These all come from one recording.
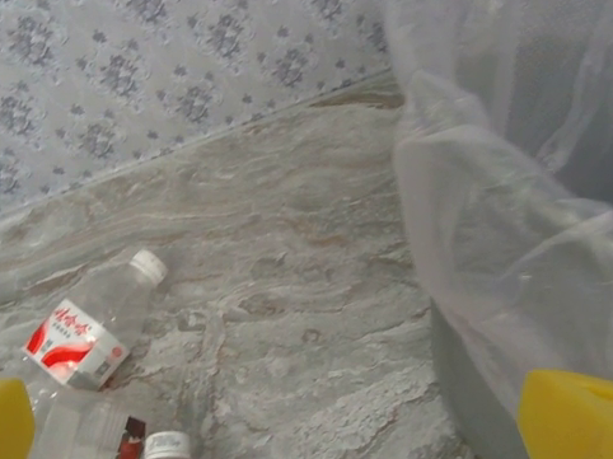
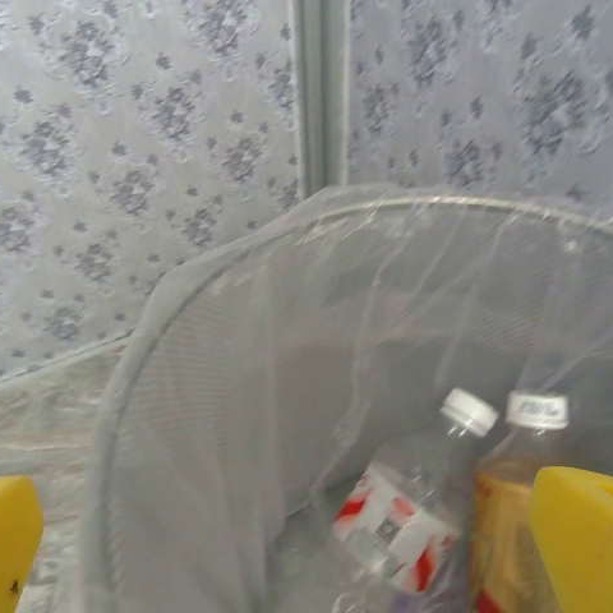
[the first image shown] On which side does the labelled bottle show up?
left
